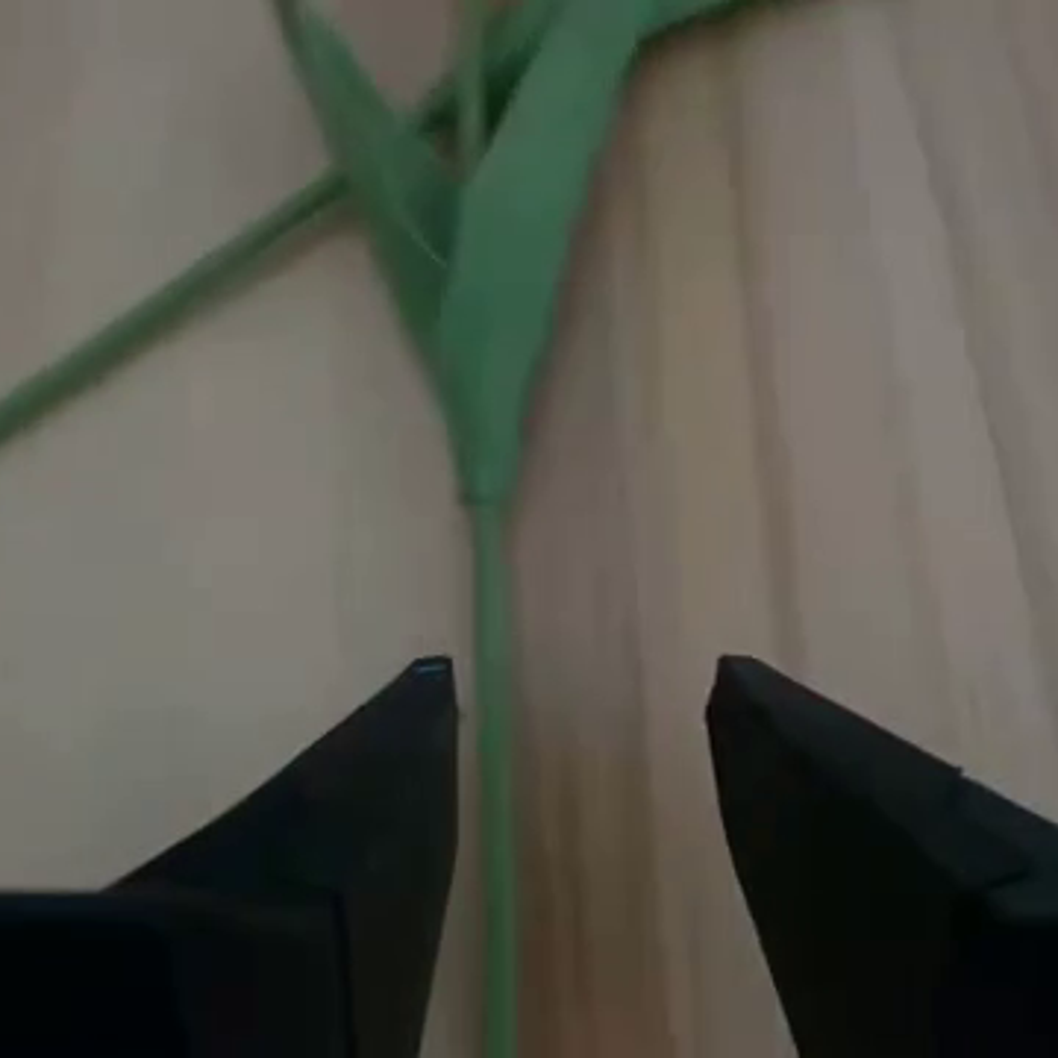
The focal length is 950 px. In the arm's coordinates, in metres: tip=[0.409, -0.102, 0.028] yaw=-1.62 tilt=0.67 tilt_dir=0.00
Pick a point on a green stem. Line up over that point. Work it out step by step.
Green stem: at (492, 677)
Going straight down, the gripper lands at: (584, 724)
Error right in the image ≈ -0.013 m
Error up in the image ≈ 0.006 m
Image right, in the arm's axes = (cos(yaw), sin(yaw)) = (cos(-1.62), sin(-1.62)) = (-0.049, -0.999)
Image up, in the arm's axes = (-sin(yaw), cos(yaw)) = (0.999, -0.049)
Move = error right × image right + error up × image up = -0.013 × (-0.049, -0.999) + 0.006 × (0.999, -0.049) = (0.007, 0.013) m
Target = tip + move = (0.409, -0.102) + (0.007, 0.013) = (0.416, -0.089) m
Length of the move = √(0.007² + 0.013²) = 0.015 m
Lined up to begin with (within 0.02 m)? 0.015 < 0.02, so yes
